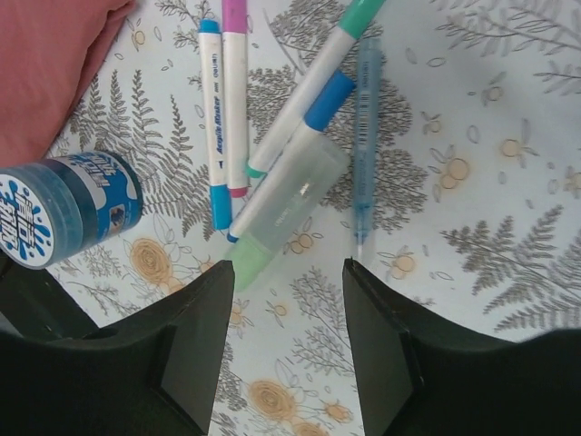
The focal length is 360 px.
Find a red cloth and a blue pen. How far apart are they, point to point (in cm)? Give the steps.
Red cloth: at (57, 43), depth ≈ 21.7 cm
Blue pen: at (369, 52), depth ≈ 17.5 cm
Offset across the image ≈ 18.4 cm
Depth offset = 21.7 - 17.5 = 4.2 cm
Total distance = √(offset across the image² + depth offset²) = √(18.4² + 4.2²) = 18.9 cm
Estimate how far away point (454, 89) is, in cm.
16.8
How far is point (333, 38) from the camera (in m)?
0.179
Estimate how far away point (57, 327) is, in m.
0.361
